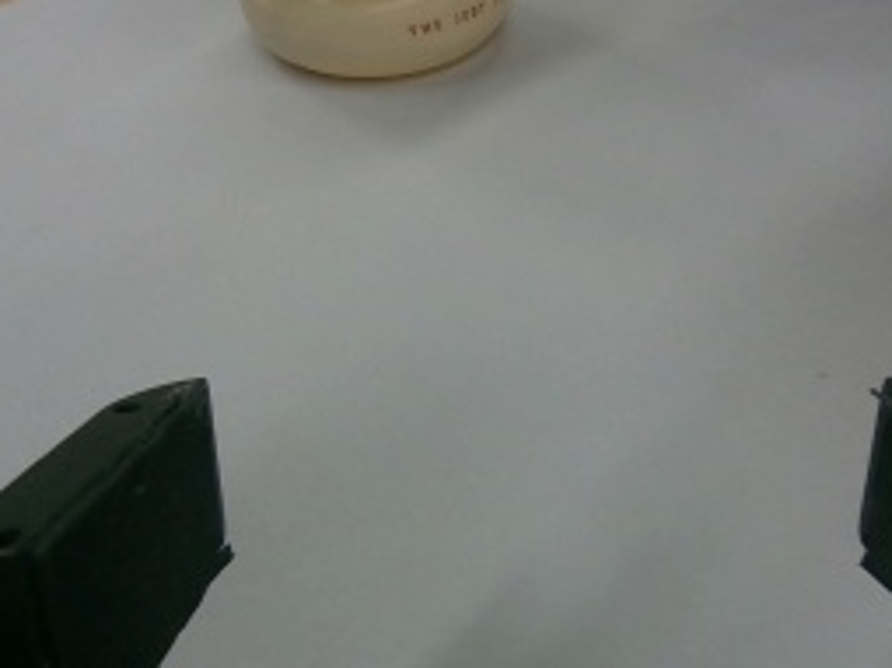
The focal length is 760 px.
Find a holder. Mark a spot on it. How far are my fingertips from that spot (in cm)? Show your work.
Where the fingertips would meet: pixel (551, 404), depth ≈ 11.2 cm
Holder: pixel (372, 8), depth ≈ 24.8 cm
Forward = object depth - fingertip depth = 24.8 - 11.2 = 13.6 cm
Right of the fingertips ≈ -4.6 cm
Down from the fingertips ≈ -12.2 cm
Straight-line distance = sqrt(forward^2 + right^2 + down^2) = sqrt(13.6^2 + (-4.6)^2 + (-12.2)^2) = 18.8 cm
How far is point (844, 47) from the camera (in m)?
0.29
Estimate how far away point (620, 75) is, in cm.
27.4
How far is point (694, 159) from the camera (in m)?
0.24
